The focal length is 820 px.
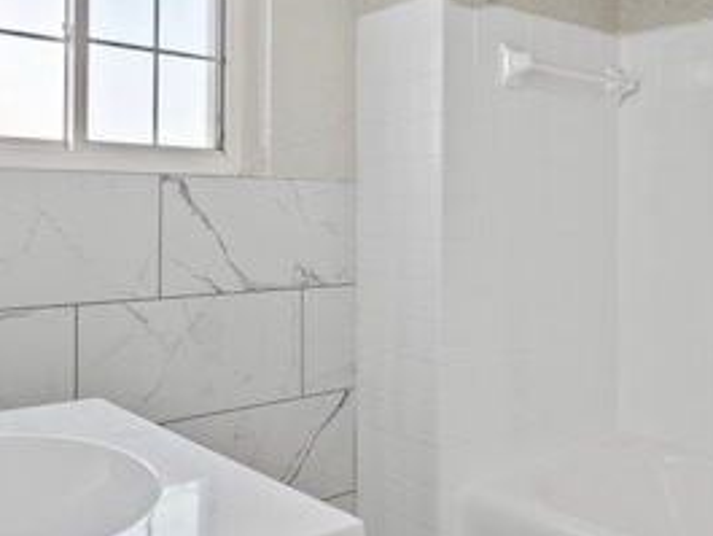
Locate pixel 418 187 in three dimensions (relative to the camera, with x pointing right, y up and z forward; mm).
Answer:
(180, 231, 2292)

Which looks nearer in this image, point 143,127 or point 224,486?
point 224,486

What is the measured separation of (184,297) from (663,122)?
1.62 m

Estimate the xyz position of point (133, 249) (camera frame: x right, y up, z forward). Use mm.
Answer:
(-536, 52, 2082)

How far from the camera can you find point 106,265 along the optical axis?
2.04m

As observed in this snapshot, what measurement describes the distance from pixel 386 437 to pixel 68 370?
913 mm

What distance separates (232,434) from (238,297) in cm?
37

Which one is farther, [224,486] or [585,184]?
[585,184]

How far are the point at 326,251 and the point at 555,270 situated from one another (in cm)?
73

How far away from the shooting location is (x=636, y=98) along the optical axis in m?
2.70

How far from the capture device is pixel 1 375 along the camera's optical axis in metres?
1.92

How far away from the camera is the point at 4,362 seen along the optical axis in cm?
192

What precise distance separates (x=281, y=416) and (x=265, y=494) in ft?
4.25

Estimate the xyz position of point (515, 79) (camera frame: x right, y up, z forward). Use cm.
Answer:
(47, 56, 235)

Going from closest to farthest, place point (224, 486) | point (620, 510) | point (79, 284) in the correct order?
point (224, 486) < point (79, 284) < point (620, 510)

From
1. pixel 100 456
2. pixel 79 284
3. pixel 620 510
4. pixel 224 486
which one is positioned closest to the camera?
pixel 224 486

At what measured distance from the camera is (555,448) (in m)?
2.57

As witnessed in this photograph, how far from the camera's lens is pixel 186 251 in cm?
217

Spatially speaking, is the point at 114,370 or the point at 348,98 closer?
the point at 114,370

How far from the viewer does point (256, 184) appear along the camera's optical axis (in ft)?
7.50

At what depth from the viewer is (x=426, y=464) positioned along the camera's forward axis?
2.32 m

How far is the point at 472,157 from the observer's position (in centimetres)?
230

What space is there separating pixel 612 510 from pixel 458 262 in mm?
907
